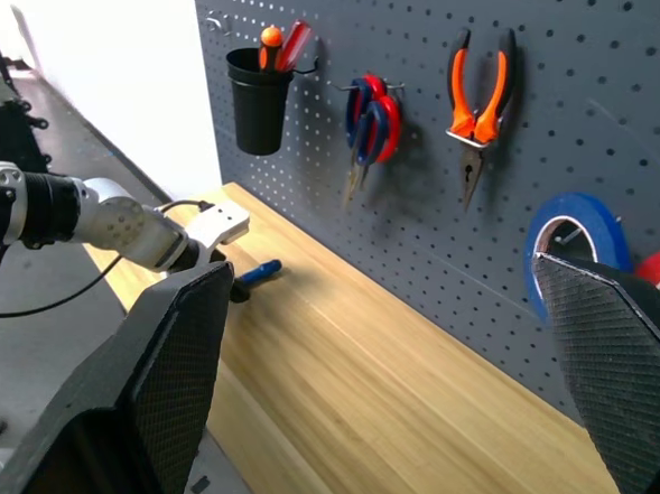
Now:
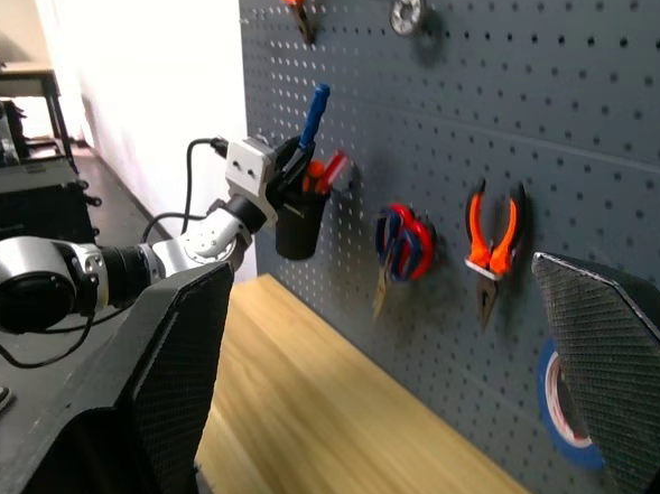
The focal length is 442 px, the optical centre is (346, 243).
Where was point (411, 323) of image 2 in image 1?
[388, 216]
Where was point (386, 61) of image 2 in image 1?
out of view
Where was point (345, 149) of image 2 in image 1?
[308, 20]
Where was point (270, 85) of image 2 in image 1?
out of view
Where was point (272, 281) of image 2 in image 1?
[239, 190]
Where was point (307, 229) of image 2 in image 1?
[269, 115]
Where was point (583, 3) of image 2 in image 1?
out of view
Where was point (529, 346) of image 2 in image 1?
[515, 225]
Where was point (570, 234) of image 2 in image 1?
[567, 88]
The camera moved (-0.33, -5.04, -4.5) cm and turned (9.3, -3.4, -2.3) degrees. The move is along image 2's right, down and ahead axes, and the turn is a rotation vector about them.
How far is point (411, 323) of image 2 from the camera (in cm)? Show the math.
In image 1: (388, 216)
Lens distortion: small
Corrected for the turn = (388, 216) rotated by (-9.3, 3.4, 2.3) degrees = (415, 290)
Parallax in y = 290 - 323 = -33 px
Pixels from centre = 290 - 243 = 47 px
Depth = (focal length * move down - pixels from centre * move ahead) / parallax = (442 * (-5.04) - 47 * (-4.5)) / (-33) = (-2227.68 - (-211.5)) / (-33) = -2016.18 / (-33) = 61.1 cm
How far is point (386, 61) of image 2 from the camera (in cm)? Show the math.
In image 1: out of view, so can't triangulate
Estimated depth ≈ 51.2 cm
